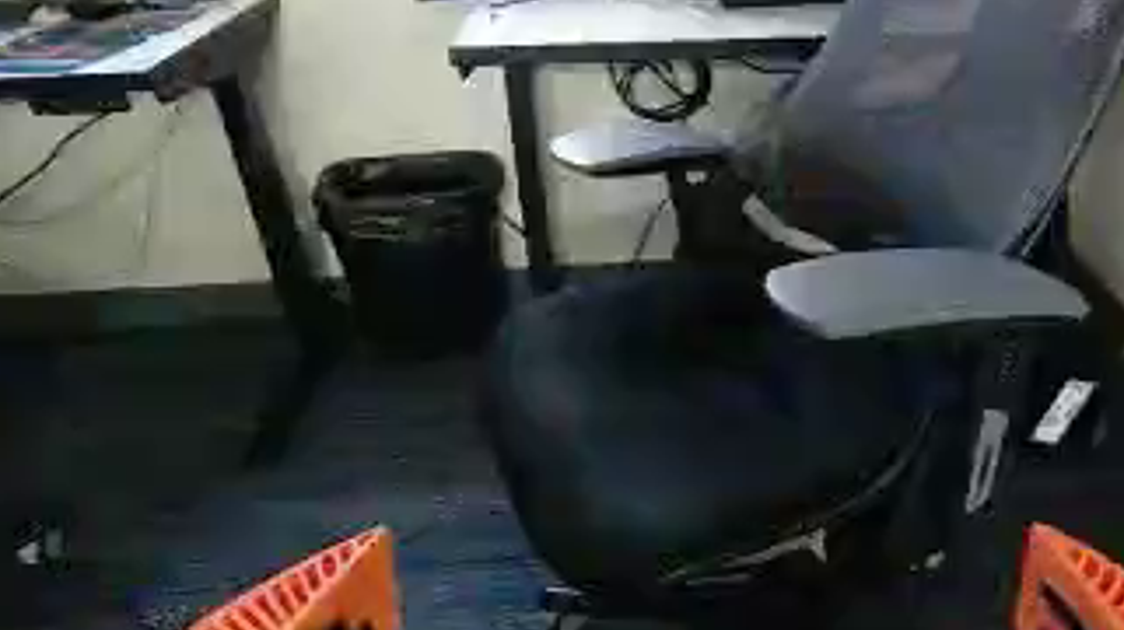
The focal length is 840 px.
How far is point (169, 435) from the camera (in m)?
1.678
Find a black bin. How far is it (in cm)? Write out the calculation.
Position in the image: (414, 222)
Endpoints: (408, 156), (414, 352)
Span in pixels = sqrt((414 - 408)**2 + (352 - 156)**2) = 196 px
Real span ~ 43.3 cm
Depth = focal length * real span / span in pixels = 840 * 43.3 / 196 = 185.6 cm
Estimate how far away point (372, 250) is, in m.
1.744
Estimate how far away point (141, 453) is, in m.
1.633
